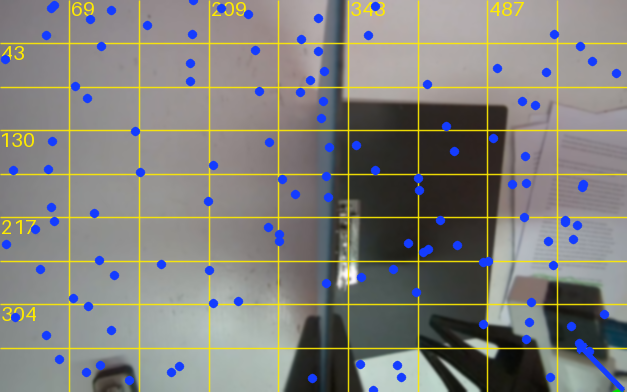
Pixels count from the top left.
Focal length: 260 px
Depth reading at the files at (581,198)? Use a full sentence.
In camera coordinates, the files at (581,198) have a depth of 15.0 in.

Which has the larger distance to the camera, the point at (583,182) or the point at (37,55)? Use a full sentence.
When the point at (583,182) and the point at (37,55) are compared by camera distance, the farther is the point at (583,182).

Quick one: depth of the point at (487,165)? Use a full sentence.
In camera coordinates, the point at (487,165) has a depth of 13.3 in.

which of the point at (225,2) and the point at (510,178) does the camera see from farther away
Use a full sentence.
For the point at (225,2) versus the point at (510,178), the deeper object is the point at (510,178).

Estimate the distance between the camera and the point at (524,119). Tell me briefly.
The depth at the point at (524,119) is 13.3 in.

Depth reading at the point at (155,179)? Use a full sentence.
The estimated depth of the point at (155,179) from the camera is 10.6 in.

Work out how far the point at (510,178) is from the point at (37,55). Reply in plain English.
Straight-line distance, the point at (510,178) to the point at (37,55): 21.0 in.

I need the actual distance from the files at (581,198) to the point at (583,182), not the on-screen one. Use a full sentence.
As the crow flies, the files at (581,198) to the point at (583,182) is 0.8 in.

